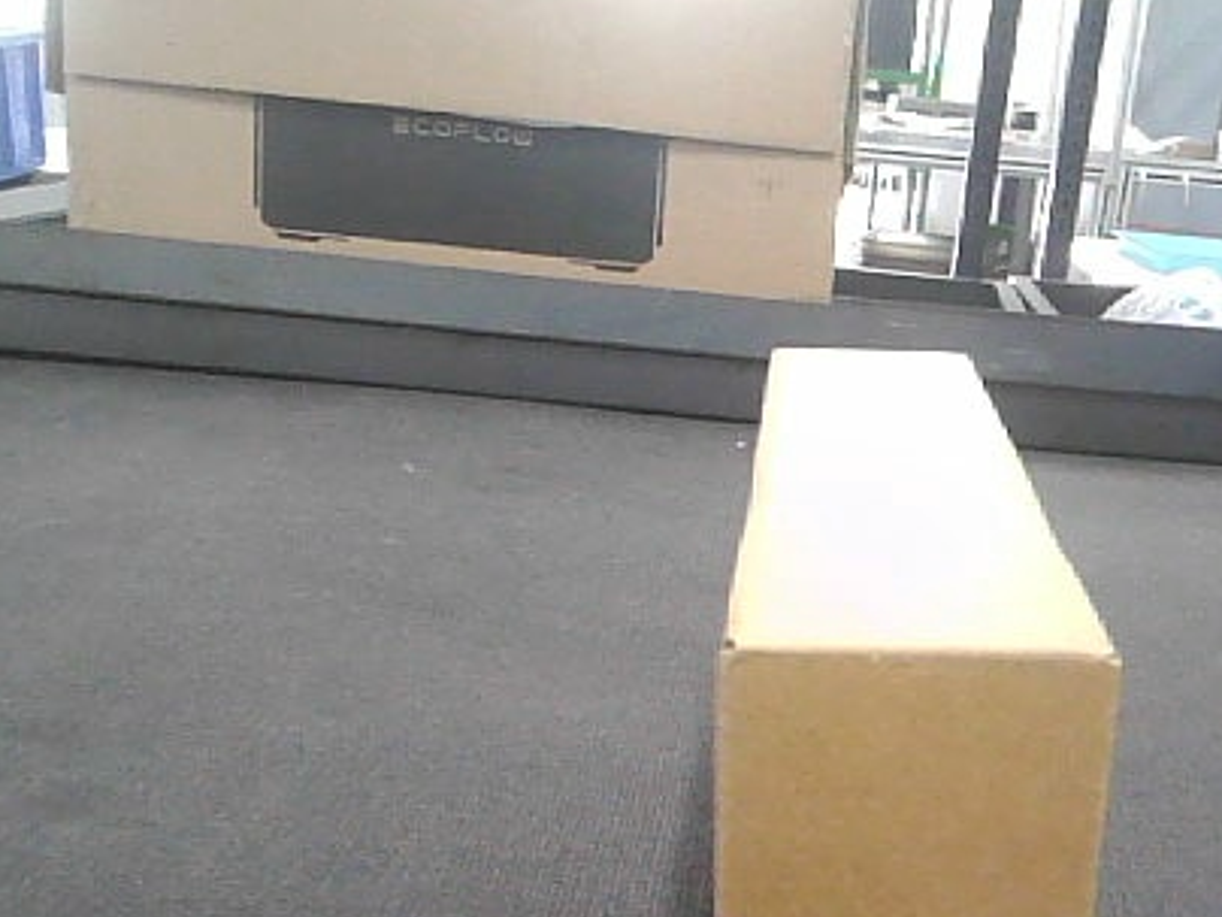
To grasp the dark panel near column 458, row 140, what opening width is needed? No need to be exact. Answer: Roughly 8cm.
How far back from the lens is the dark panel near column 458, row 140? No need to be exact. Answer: Roughly 93cm.
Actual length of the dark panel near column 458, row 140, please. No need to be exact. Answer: Roughly 26cm.
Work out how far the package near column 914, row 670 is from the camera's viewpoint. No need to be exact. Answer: Roughly 21cm.
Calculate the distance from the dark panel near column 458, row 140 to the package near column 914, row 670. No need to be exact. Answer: Roughly 82cm.
